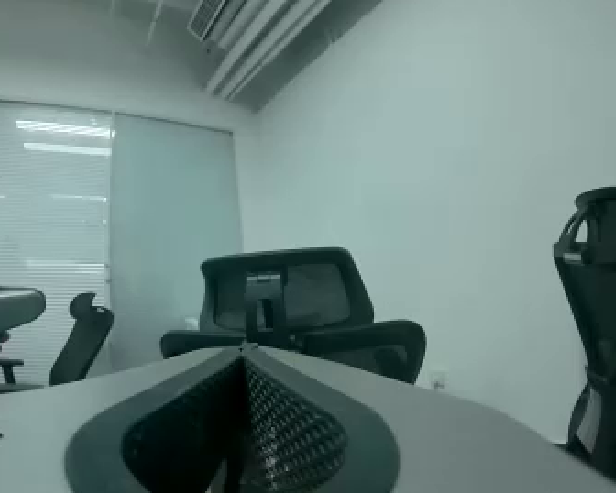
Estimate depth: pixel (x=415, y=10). Around 1.19 m.
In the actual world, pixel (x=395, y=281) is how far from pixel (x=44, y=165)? Around 2.25 m.
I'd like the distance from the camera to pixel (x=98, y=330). Around 1.15 m.
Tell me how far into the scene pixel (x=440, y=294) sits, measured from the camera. Around 1.35 m.
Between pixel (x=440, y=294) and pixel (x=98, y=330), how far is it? Around 1.71 m.
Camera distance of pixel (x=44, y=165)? Around 1.20 m.
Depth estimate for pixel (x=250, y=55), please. Around 1.70 m.
